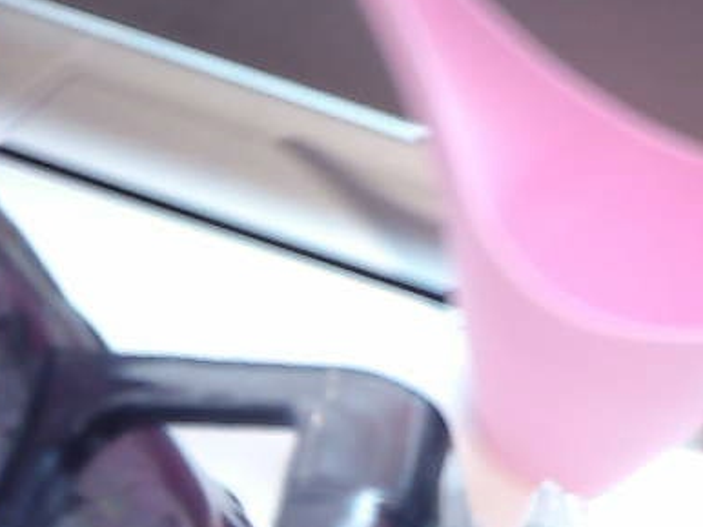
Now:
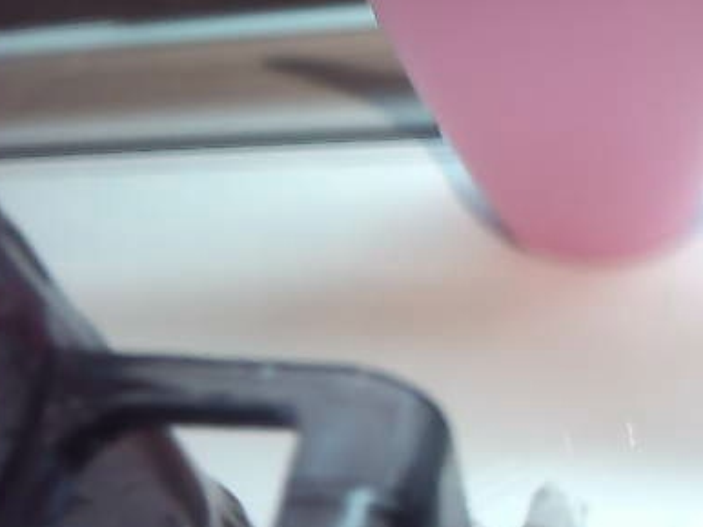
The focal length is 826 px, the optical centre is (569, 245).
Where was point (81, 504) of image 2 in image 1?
on the gripper
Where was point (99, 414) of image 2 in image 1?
on the gripper
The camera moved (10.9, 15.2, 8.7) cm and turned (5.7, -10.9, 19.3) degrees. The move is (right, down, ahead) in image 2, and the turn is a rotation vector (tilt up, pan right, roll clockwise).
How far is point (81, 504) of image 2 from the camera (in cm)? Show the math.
Match in image 1: it moves with the camera, so can't triangulate
Estimated depth: about 6.5 cm
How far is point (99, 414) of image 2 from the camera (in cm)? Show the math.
Match in image 1: it moves with the camera, so can't triangulate
Estimated depth: about 6.6 cm
